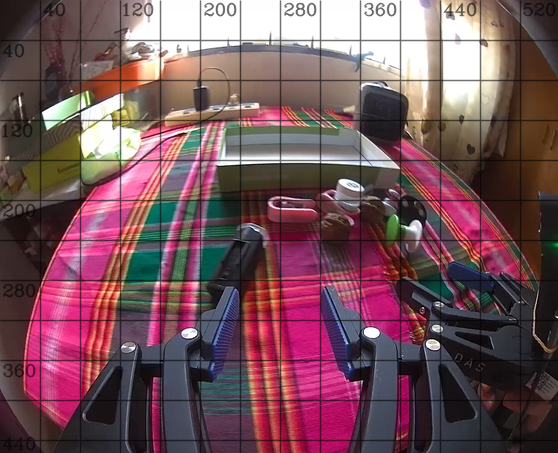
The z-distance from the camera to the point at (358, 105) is 36.1 cm.
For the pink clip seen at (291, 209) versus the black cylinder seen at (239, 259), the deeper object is the pink clip.
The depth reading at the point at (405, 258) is 18.9 cm.
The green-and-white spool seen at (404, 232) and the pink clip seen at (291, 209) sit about 11.2 cm from each other.
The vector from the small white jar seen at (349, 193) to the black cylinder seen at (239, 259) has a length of 11.9 cm.
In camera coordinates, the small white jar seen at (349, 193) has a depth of 19.4 cm.
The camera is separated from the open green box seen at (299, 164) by 22.8 cm.
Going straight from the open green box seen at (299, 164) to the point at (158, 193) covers 18.3 cm.
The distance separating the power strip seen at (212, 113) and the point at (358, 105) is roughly 34.7 cm.
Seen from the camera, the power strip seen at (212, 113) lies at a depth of 45.8 cm.
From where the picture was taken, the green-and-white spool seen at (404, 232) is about 18.1 cm away.
